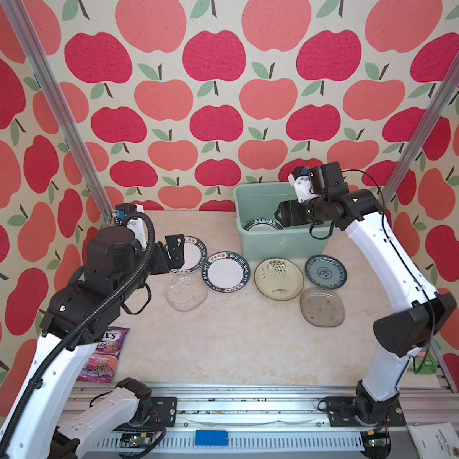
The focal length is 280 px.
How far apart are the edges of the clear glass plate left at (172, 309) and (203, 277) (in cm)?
15.3
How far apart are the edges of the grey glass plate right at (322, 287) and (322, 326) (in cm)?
14.1
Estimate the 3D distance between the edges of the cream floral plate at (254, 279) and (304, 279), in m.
0.18
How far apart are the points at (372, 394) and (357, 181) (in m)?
0.81
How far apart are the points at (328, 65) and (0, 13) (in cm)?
88.1
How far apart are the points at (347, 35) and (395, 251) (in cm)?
66.4
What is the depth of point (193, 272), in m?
1.03
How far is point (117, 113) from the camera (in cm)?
94.1
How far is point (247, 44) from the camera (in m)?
0.81
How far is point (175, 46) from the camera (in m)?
0.81
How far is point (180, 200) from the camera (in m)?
1.23
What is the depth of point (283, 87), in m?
0.89
